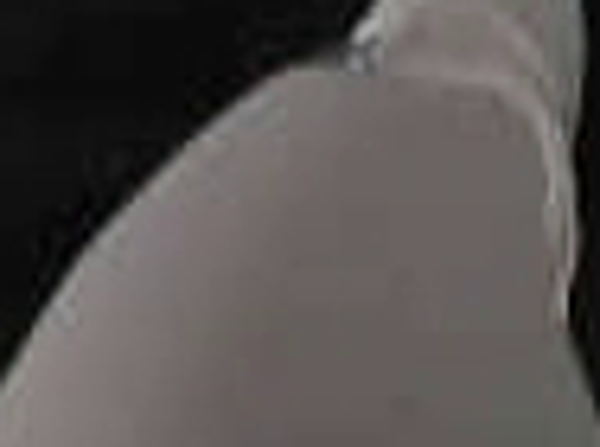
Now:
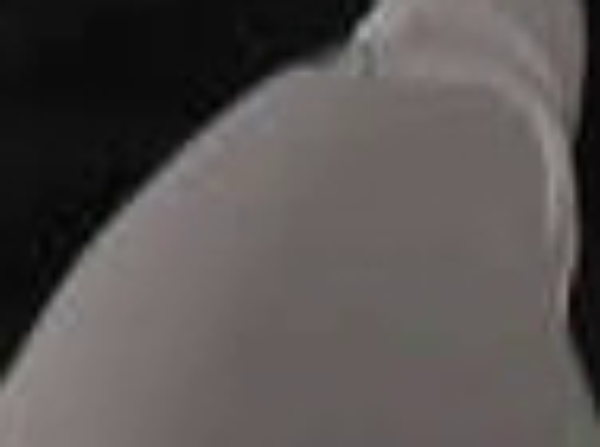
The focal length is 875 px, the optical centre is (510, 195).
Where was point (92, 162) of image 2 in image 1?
[106, 169]
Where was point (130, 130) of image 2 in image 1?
[144, 137]
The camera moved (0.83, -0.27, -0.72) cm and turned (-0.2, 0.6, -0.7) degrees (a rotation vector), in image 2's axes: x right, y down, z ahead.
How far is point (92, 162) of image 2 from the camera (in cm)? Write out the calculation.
Same point in image 1: (106, 169)
Lens distortion: too large to triangulate
Depth ≈ 88.2 cm
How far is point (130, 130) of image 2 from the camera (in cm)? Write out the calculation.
Same point in image 1: (144, 137)
Lens distortion: too large to triangulate
Depth ≈ 89.1 cm
